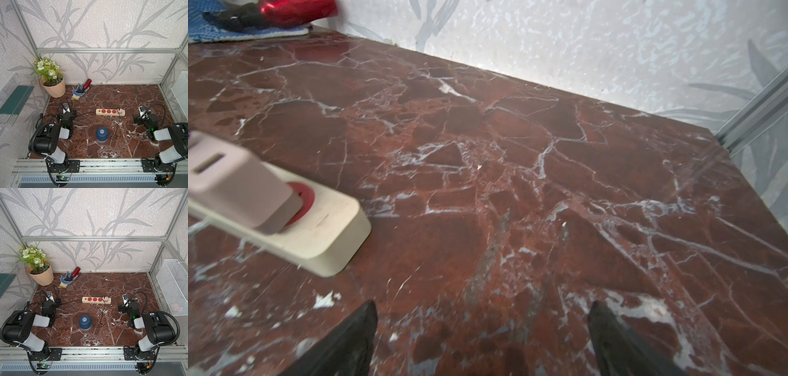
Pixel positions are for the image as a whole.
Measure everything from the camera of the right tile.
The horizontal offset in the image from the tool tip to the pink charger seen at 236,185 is 120 mm to the left.
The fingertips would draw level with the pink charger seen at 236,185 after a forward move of 29 mm.
